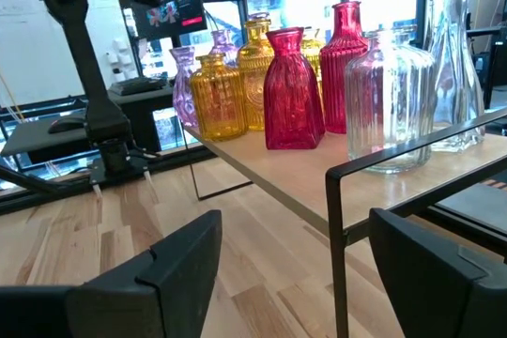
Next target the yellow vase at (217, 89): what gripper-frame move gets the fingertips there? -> 6.8 centimeters to the left, 2.0 centimeters up, 25.9 centimeters forward
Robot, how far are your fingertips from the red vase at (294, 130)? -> approximately 19.5 centimeters
